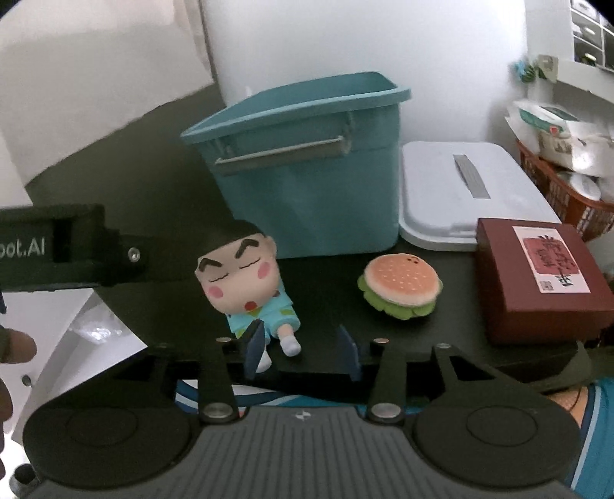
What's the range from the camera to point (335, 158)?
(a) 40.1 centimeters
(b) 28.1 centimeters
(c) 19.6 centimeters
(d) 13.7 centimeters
c
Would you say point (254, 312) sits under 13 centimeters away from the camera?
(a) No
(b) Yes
a
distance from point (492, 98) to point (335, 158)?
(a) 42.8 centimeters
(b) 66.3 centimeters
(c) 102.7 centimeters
a
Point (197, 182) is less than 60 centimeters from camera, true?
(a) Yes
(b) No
a
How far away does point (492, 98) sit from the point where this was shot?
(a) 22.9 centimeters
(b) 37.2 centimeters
b
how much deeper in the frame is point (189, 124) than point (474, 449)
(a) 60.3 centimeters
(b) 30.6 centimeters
b
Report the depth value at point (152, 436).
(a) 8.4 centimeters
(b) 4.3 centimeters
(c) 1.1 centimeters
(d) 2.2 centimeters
b
